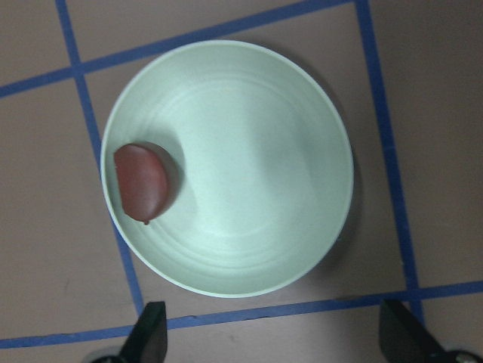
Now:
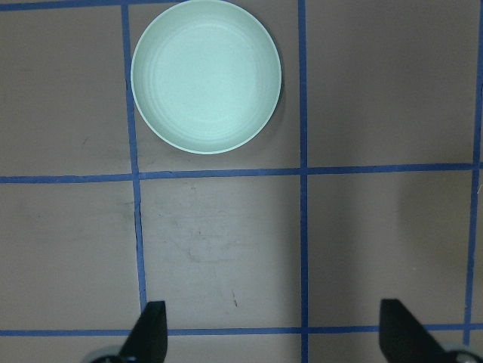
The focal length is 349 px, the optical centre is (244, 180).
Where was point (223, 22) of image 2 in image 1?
[234, 73]
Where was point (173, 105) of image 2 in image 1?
[180, 218]
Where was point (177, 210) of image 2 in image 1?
out of view
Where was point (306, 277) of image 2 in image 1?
out of view
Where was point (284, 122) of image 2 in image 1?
[366, 217]
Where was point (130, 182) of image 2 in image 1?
hidden
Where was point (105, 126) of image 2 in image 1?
[89, 261]
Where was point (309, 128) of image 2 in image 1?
[414, 221]
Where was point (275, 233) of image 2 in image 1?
out of view
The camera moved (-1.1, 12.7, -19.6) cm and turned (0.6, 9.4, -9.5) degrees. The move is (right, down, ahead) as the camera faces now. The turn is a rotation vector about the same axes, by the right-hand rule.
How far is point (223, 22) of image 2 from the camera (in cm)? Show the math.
Same point in image 1: (234, 73)
Lens distortion: small
Without the rotation = (234, 73) rotated by (-0.6, -9.4, 9.5) degrees = (194, 71)
Parallax in y = 71 - 22 = 49 px
Pixels from centre = 71 - 180 = -109 px
Depth = (focal length × move down - pixels from centre × move ahead) / parallax = (349 × 12.7 - (-109) × (-19.6)) / 49 = (4432.3 - 2136.4) / 49 = 2295.9 / 49 = 46.9 cm
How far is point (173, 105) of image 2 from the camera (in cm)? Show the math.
Same point in image 1: (180, 218)
Lens distortion: small
Without the rotation = (180, 218) rotated by (-0.6, -9.4, 9.5) degrees = (112, 207)
Parallax in y = 207 - 105 = 102 px
Pixels from centre = 207 - 180 = 27 px
Depth = (focal length × move down - pixels from centre × move ahead) / parallax = (349 × 12.7 - 27 × (-19.6)) / 102 = (4432.3 - (-529.2)) / 102 = 4961.5 / 102 = 48.6 cm
